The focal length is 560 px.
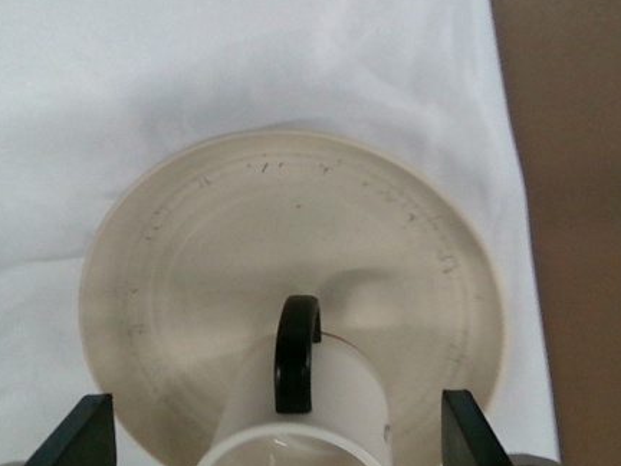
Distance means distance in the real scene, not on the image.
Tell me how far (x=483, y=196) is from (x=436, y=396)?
0.386ft

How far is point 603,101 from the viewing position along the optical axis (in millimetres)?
267

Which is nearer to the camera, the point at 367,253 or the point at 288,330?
the point at 288,330

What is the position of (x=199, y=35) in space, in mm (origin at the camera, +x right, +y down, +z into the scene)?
(-55, -98, 270)

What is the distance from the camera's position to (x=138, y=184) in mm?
277

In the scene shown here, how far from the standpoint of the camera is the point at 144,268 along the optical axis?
1.006 ft

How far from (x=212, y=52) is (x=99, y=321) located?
0.525 feet

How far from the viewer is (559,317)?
0.31 m

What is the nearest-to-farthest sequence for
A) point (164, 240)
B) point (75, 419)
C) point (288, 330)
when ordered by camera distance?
point (75, 419), point (288, 330), point (164, 240)

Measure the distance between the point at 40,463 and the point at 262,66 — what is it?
0.20 m

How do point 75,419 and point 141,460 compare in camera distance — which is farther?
point 141,460

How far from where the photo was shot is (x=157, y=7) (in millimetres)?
267

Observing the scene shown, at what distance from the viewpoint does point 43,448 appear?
12.4 centimetres

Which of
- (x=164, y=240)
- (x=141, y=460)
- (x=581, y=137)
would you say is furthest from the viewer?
(x=141, y=460)

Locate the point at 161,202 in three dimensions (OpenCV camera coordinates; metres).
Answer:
(-0.077, -0.016, 0.289)

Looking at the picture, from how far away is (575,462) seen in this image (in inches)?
13.30

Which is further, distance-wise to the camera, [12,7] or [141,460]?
[141,460]

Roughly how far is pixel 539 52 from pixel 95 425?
0.803ft

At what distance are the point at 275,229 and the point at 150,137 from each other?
81mm

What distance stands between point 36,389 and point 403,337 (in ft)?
0.75

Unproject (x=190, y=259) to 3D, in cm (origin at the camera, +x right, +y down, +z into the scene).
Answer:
(-6.5, 1.4, 30.6)

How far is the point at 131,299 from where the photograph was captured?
31.3 centimetres

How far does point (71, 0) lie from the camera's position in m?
0.27
